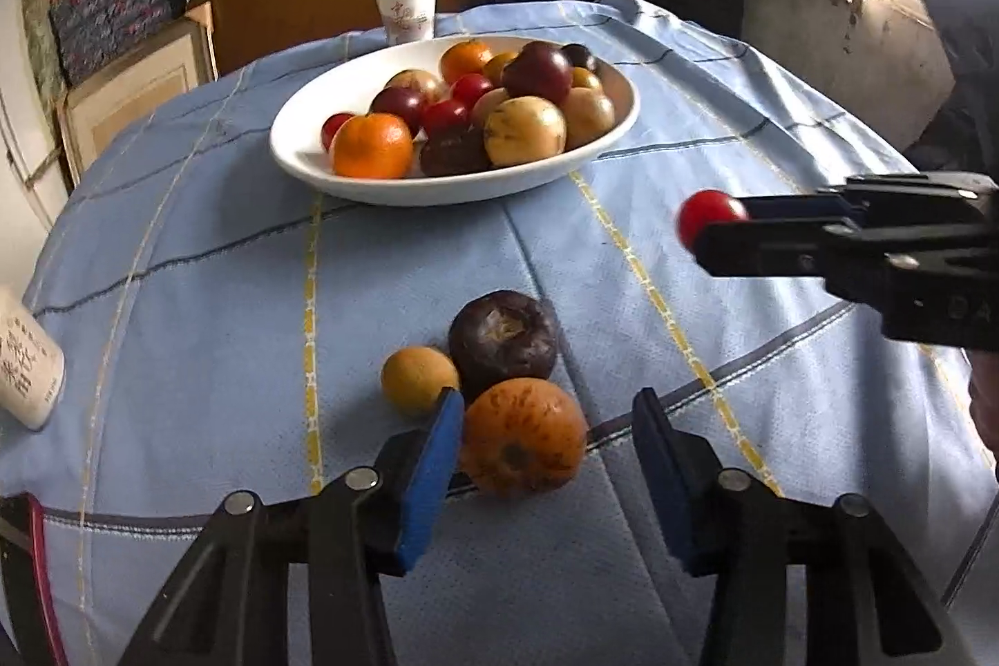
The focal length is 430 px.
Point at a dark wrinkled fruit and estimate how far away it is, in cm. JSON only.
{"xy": [504, 333], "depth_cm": 15.2}
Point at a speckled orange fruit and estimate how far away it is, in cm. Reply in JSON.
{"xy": [524, 442], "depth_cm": 11.7}
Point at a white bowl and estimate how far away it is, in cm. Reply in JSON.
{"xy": [347, 86], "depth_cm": 29.4}
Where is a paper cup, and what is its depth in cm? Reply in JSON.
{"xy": [408, 2], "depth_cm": 36.8}
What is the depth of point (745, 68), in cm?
41.3
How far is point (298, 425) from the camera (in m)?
0.142
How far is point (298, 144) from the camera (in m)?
0.238
